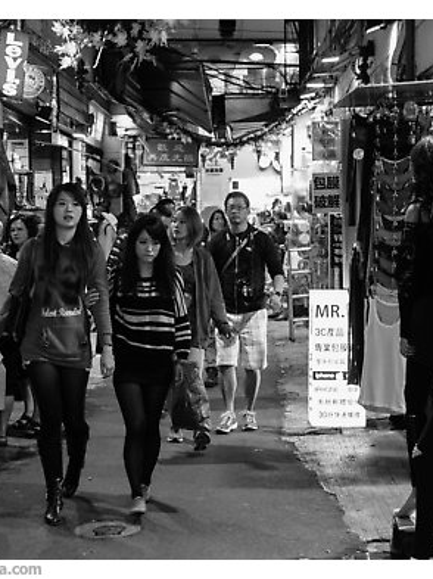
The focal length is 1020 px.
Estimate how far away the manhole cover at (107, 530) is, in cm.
568.8
